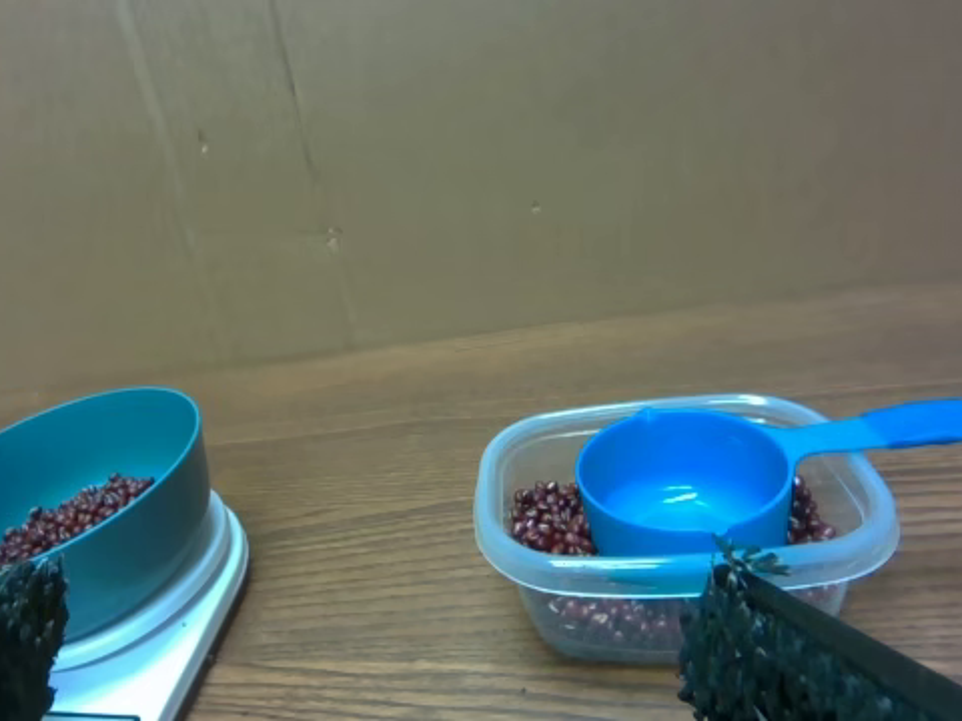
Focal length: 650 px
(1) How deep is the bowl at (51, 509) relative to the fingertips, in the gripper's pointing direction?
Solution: The bowl at (51, 509) is 10.1 in ahead.
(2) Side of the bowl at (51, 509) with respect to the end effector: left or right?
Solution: Left, I think.
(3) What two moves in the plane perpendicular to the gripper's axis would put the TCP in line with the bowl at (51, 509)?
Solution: Move the gripper 8.3 in left and 7.2 in down.
